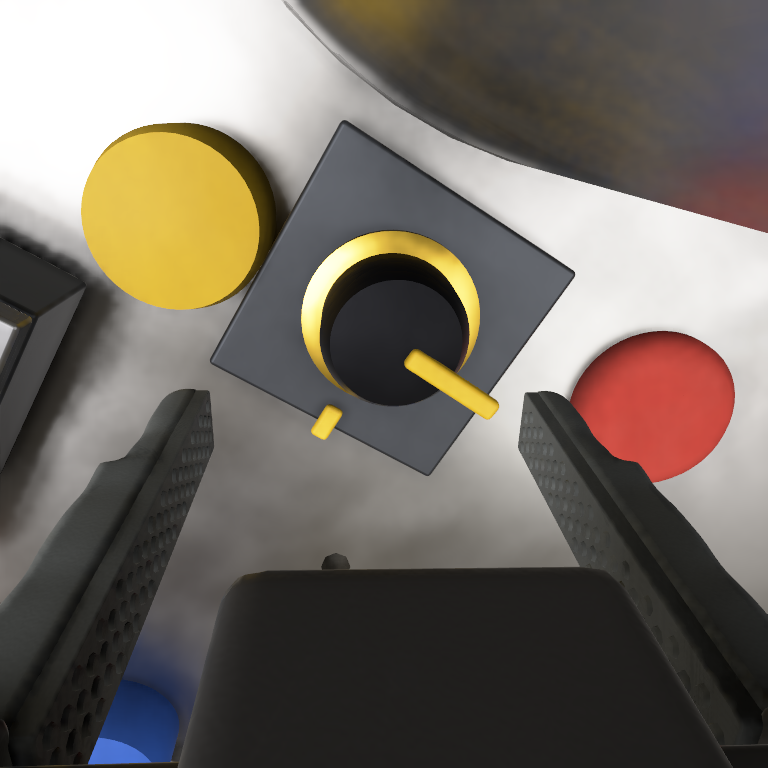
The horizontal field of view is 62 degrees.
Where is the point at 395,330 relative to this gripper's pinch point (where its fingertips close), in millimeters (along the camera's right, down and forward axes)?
(8, -28, 57)

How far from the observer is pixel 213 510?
1.069ft

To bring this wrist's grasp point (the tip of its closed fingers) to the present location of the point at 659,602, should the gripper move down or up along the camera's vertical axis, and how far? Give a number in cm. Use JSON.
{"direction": "down", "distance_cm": 2.3}

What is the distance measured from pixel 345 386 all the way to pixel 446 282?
5.3 centimetres

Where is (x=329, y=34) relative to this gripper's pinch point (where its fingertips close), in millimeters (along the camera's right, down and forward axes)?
(-12, -110, 15)

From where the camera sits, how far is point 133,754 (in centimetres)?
34.0

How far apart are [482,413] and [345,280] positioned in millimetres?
70

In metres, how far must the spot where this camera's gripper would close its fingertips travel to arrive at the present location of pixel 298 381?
0.11

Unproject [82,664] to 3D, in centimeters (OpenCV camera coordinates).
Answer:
(-3.9, 3.7, 8.4)

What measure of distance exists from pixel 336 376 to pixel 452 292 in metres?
0.05

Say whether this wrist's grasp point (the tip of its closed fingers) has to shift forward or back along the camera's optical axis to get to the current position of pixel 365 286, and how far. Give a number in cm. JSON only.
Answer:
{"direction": "forward", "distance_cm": 5.4}

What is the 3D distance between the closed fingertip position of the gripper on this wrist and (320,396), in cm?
10.6

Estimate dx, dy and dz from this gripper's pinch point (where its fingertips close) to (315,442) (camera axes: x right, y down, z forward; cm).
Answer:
(-3.0, 1.9, 14.6)

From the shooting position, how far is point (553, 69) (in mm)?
60

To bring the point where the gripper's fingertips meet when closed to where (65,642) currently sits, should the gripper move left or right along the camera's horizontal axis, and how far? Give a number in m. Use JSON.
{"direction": "left", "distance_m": 0.038}

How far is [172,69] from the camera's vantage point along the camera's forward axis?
24.8cm

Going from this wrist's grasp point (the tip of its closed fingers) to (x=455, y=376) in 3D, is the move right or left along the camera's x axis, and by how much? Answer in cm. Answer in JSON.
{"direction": "right", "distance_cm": 3.0}

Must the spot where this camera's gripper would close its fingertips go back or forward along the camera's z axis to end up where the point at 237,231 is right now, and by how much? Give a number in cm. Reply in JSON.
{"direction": "forward", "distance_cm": 6.9}

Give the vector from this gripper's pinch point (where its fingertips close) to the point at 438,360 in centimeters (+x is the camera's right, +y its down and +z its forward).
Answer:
(2.4, -1.8, 6.4)

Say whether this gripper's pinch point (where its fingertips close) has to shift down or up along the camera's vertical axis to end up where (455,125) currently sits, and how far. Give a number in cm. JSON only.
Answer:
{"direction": "up", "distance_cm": 8.5}
